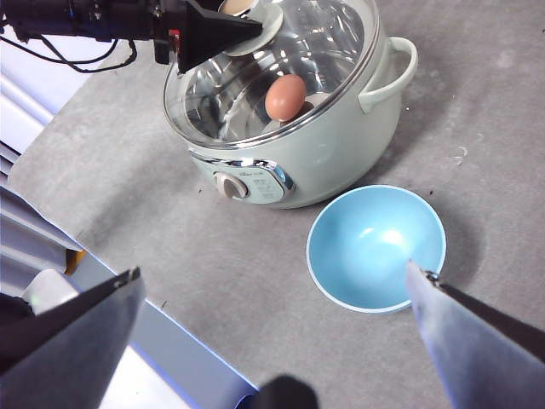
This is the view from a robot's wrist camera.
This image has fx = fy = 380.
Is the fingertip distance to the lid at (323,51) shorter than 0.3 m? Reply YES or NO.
NO.
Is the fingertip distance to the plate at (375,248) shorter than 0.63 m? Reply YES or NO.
YES.
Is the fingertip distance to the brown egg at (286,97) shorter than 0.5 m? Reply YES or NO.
YES.
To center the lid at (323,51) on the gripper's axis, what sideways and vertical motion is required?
0.051 m to the right / 0.075 m up.
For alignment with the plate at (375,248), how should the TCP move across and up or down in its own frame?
0.096 m to the right / 0.105 m down.
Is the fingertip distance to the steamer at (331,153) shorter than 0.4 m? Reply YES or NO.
YES.
